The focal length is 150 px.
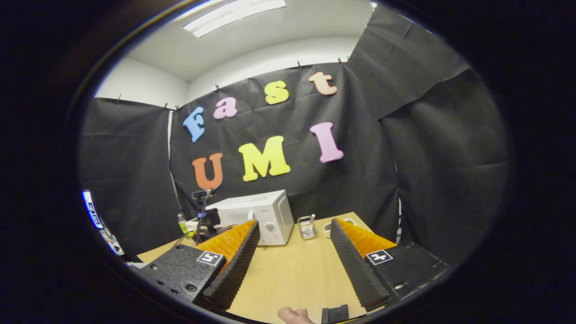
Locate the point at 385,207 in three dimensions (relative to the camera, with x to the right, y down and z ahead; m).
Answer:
(0.695, 0.351, 0.838)

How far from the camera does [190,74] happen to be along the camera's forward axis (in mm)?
1535

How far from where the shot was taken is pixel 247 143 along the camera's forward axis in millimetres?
1006

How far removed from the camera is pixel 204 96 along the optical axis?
1.065 m

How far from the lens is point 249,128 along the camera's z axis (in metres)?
1.015

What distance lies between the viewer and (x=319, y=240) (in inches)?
21.02

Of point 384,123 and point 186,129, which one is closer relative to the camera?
point 384,123

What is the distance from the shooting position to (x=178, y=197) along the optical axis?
98.9 centimetres

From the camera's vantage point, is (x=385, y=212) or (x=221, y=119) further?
(x=221, y=119)

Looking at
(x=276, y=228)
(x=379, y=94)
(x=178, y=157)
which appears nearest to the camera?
(x=276, y=228)

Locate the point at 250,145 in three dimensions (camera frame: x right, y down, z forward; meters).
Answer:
(-0.277, -0.158, 1.003)

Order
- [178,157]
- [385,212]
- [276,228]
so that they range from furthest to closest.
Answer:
[178,157]
[385,212]
[276,228]

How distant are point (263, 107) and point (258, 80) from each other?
1.083 ft

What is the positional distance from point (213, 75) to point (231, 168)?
1.730 metres

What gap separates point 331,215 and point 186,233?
957 millimetres

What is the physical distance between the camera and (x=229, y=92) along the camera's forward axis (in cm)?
104.4

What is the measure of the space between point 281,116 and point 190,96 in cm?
170.8

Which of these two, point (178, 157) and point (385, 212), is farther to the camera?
point (178, 157)

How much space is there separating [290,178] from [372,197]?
1.956 ft

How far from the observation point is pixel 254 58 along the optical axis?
141.0 centimetres

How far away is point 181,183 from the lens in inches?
39.67

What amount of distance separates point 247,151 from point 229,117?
1.232 feet

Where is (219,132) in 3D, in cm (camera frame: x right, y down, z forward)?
(-56.2, -29.5, 103.6)
